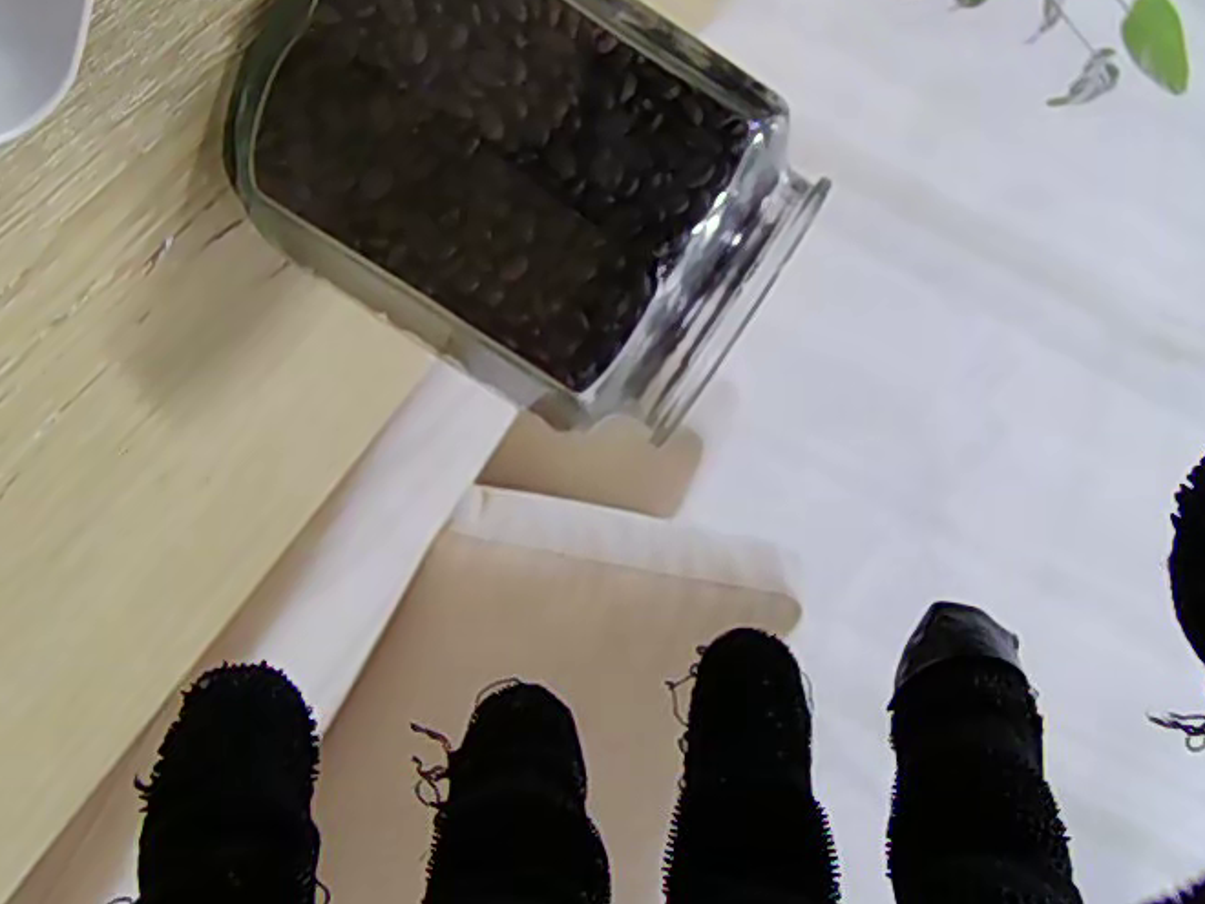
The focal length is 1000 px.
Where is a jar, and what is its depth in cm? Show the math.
Location: (506, 156)
Endpoints: (272, 6), (751, 314)
Apparent span = √((751 − 272)² + (314 − 6)²) = 569 px
Physical span ≈ 14.3 cm
Distance from the camera = focal length × physical span / apparent span = 1000 × 14.3 / 569 = 25.1 cm
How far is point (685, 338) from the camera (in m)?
0.27
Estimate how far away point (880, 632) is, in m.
0.61
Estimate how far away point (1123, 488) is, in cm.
70.2
